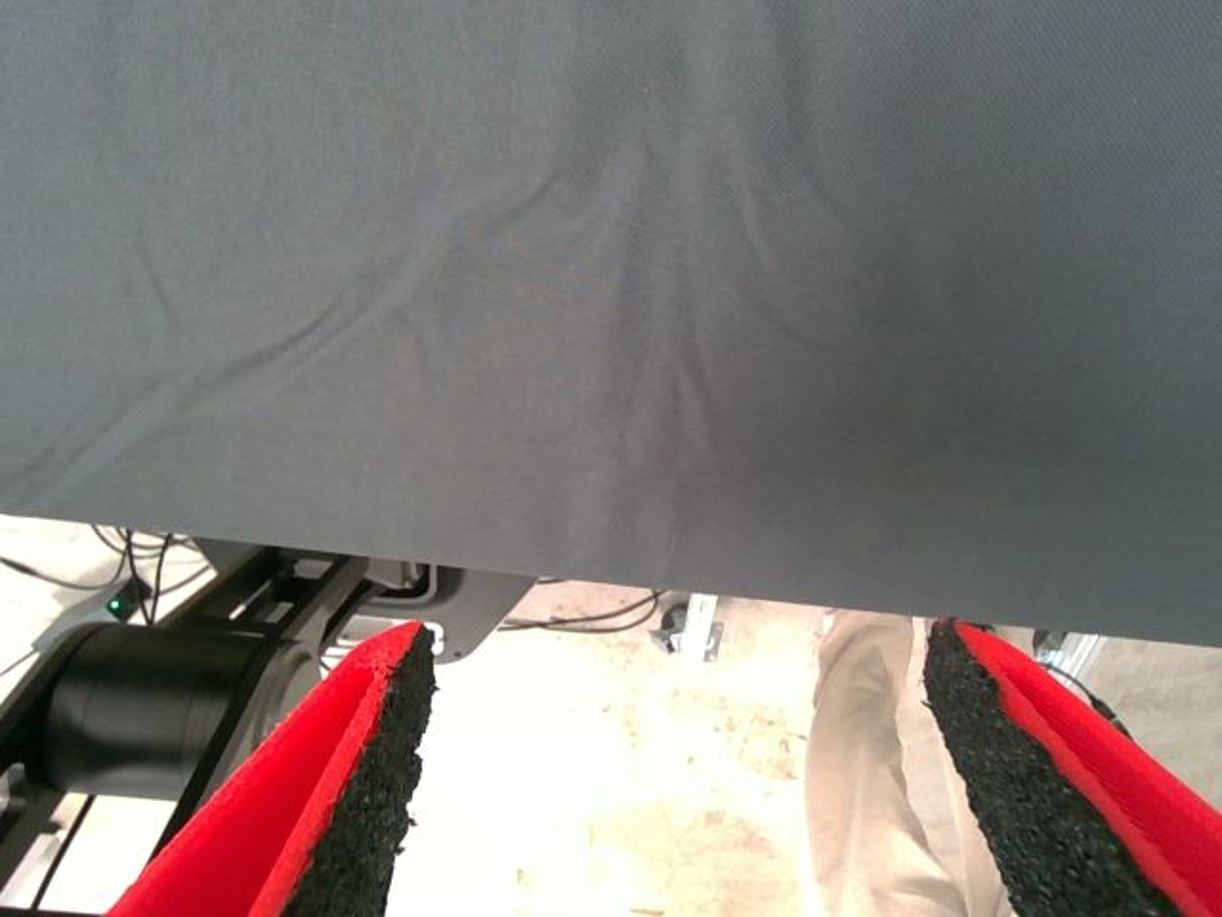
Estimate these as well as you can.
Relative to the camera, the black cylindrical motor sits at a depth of forty-nine centimetres.
